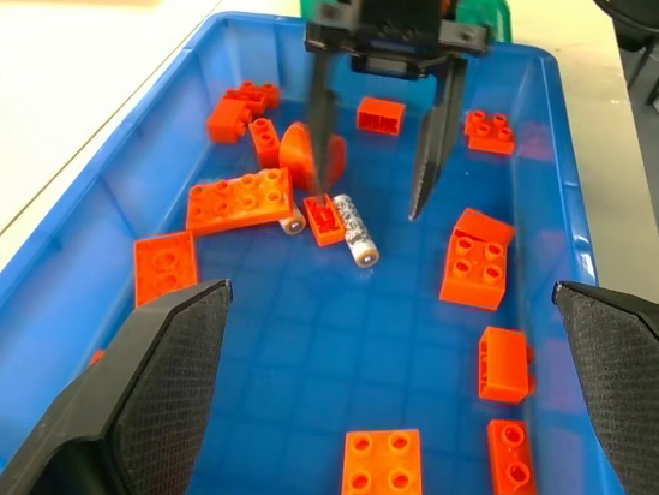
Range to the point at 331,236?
0.255 meters
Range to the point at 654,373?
0.066 meters
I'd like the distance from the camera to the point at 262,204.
0.261 meters
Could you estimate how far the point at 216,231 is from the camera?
0.263 meters
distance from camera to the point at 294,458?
0.193 meters
